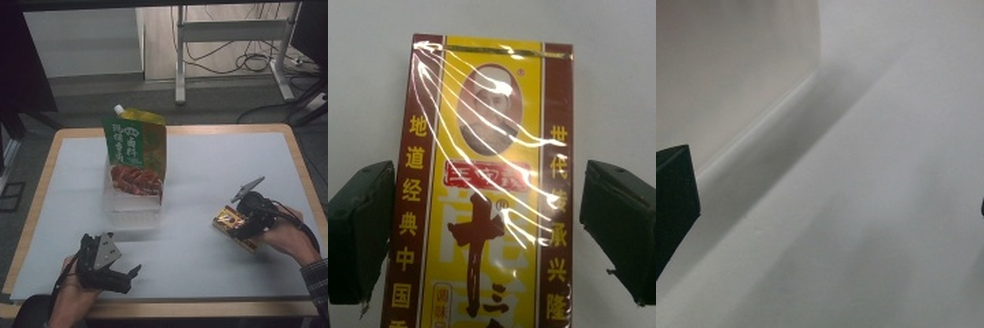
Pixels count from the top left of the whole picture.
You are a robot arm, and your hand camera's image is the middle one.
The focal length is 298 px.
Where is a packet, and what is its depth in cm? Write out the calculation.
Pixel: (483, 192)
Endpoints: (397, 180), (572, 183)
Span in pixels = √((572 - 397)² + (183 - 180)²) = 175 px
Physical span ≈ 5.1 cm
Distance = focal length × physical span / span in pixels = 298 × 5.1 / 175 = 8.7 cm
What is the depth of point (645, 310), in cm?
11.5
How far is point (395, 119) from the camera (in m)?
0.13
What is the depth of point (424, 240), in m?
0.08
